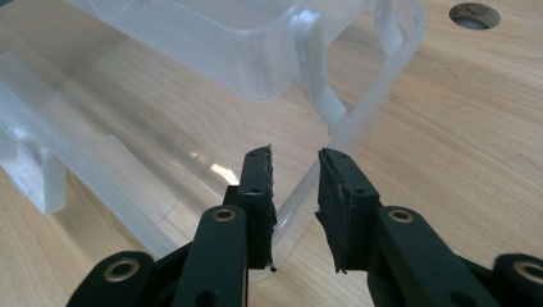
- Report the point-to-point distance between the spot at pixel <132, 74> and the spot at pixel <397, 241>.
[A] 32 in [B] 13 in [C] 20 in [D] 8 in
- B
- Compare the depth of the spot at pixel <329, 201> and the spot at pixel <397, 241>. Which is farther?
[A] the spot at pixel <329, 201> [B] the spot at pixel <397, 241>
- A
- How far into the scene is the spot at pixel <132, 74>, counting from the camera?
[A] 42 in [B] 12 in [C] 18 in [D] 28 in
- B
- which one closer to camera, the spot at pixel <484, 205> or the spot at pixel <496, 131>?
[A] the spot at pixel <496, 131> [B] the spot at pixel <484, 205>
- B
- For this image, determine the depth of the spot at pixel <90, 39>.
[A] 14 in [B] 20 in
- A
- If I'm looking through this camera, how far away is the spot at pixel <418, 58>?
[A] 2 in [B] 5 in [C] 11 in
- C
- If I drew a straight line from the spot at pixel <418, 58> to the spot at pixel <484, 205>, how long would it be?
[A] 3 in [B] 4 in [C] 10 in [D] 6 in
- D
